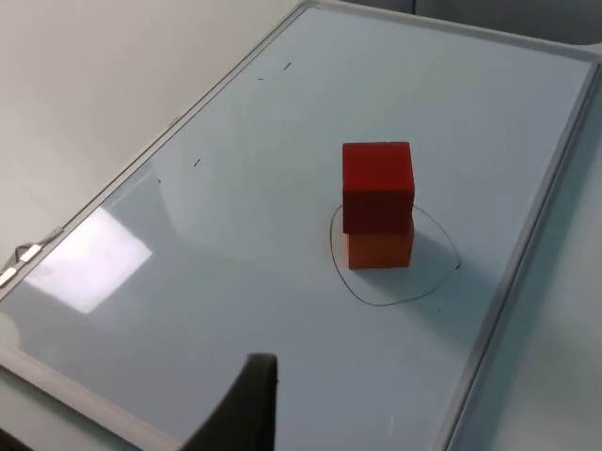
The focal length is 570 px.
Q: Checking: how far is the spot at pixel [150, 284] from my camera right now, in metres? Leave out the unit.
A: 0.484
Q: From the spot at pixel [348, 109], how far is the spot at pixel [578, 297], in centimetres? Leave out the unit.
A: 30.2
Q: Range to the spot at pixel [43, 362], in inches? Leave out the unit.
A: 17.5
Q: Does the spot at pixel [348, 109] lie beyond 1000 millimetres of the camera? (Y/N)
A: N.
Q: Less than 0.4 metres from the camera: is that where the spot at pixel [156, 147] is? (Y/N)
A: N.
